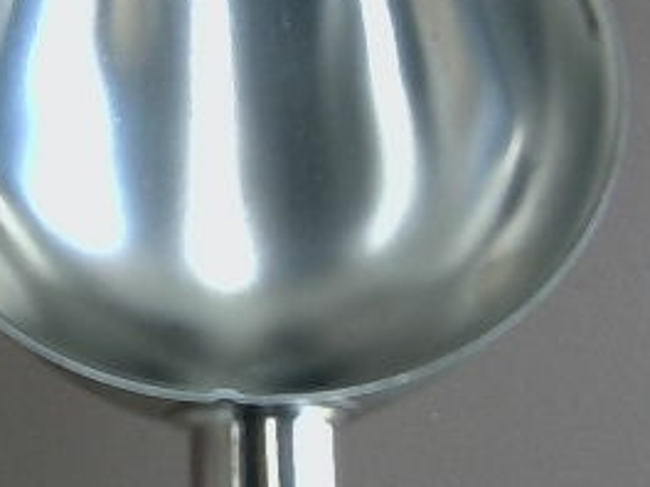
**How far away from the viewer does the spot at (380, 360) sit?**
6.6 in

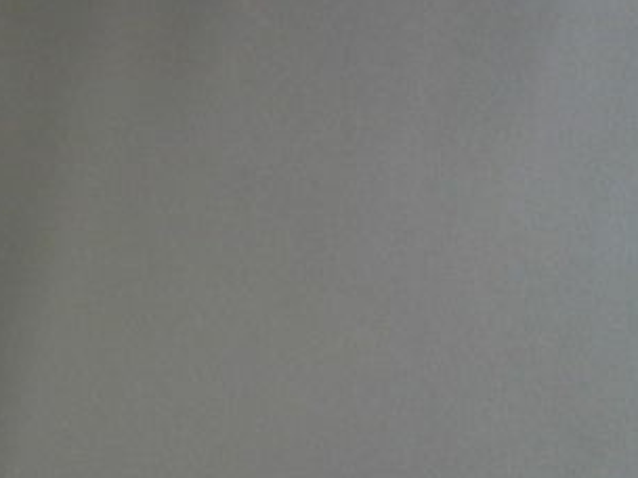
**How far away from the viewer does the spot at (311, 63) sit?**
13.2 in

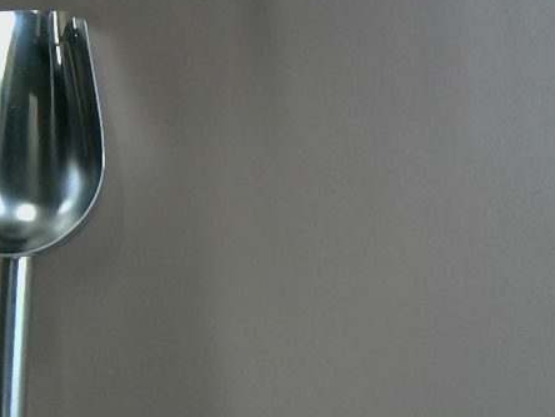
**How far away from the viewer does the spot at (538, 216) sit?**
13.9 in

